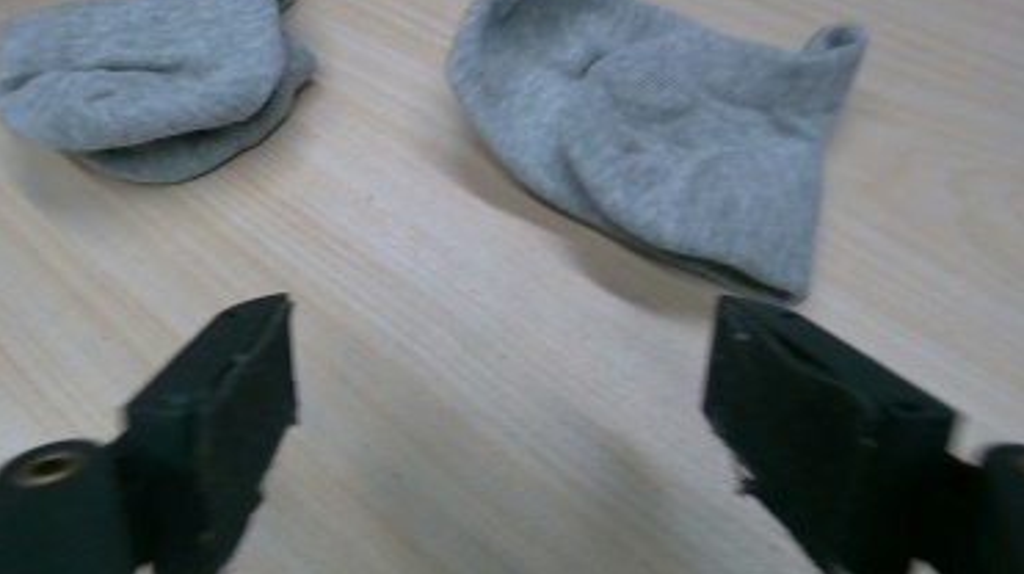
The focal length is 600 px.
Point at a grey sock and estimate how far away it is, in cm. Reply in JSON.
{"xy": [652, 120], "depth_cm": 14.9}
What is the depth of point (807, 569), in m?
0.109
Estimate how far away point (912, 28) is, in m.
0.177
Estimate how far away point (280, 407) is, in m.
0.084
